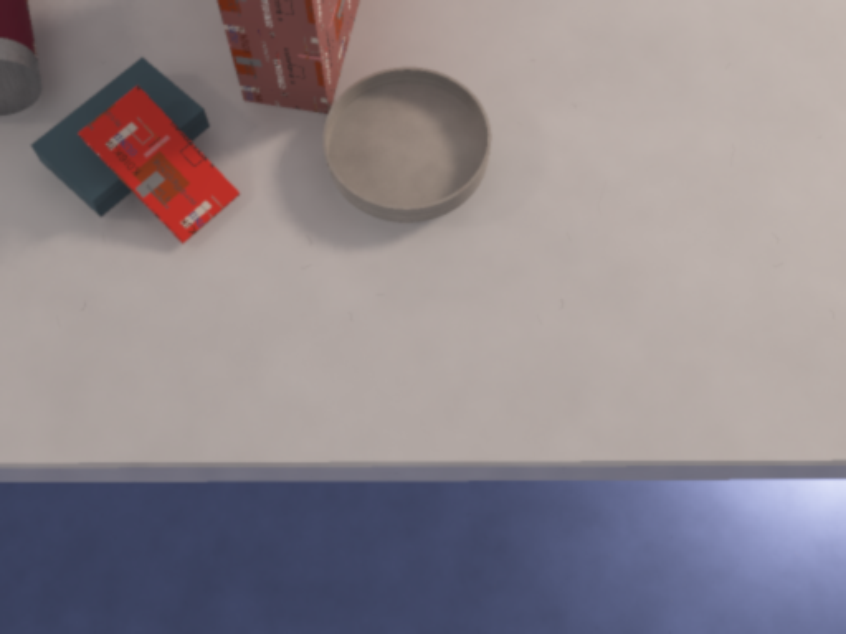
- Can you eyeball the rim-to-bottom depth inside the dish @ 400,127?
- 0.5 in.
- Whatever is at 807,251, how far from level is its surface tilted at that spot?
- 0 deg.
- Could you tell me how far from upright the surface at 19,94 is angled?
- 0 deg.
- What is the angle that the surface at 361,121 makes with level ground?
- 0 deg.
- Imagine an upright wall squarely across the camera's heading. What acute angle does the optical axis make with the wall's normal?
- 66 deg.
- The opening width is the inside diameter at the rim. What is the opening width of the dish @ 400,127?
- 3.4 in.
